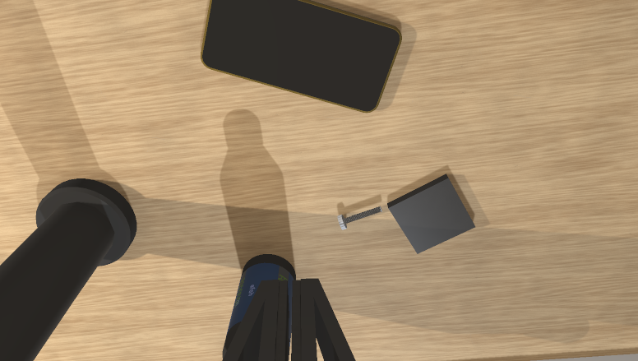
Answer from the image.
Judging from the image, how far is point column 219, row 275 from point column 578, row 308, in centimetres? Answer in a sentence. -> Between point column 219, row 275 and point column 578, row 308, the distance is 37.8 centimetres.
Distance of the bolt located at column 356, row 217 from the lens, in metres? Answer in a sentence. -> The bolt located at column 356, row 217 sits 0.445 metres from the camera.
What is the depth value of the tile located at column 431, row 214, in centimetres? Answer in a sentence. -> Measured from the camera, the tile located at column 431, row 214 is 44.2 centimetres away.
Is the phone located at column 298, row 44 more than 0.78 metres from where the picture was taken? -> no
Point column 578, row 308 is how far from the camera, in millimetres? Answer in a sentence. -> Point column 578, row 308 appears at a camera distance of 503 millimetres.
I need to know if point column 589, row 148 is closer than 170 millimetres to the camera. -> no
